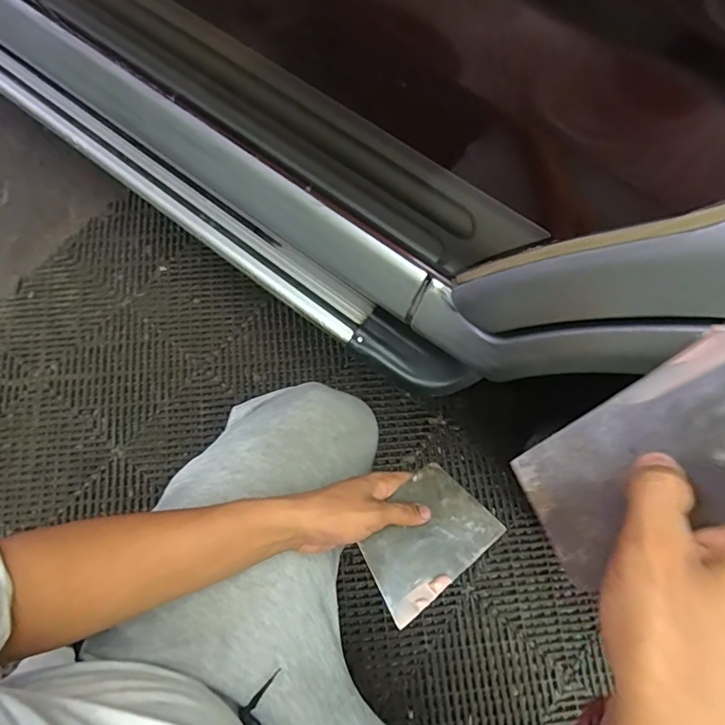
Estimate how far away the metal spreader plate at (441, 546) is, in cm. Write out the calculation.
Edge pixels: (394, 623), (500, 521)
True span ≈ 14.4 cm
Span in the image = √((500 − 394)² + (623 − 521)²) = 147 px
Focal length ≈ 500 px
Distance from the camera = focal length × true span / span in the image = 500 × 14.4 / 147 = 49.0 cm
